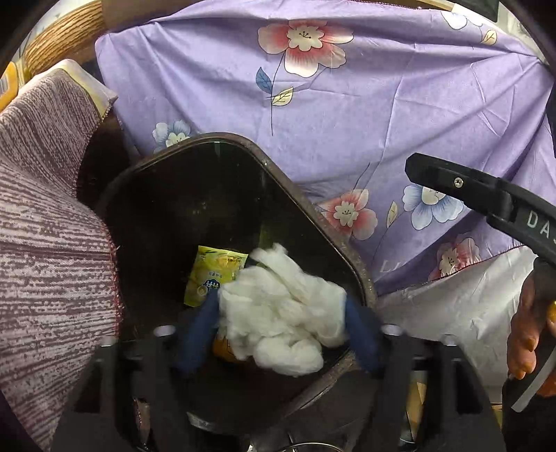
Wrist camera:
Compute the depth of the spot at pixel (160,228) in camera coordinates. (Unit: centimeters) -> 30.2 centimeters
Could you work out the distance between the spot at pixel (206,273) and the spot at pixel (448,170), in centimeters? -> 38.9 centimeters
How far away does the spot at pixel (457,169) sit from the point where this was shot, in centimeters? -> 8.2 centimeters
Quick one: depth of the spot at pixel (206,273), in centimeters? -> 38.1 centimeters
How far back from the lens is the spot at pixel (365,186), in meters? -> 0.400 meters
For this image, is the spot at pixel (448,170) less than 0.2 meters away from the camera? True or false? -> true
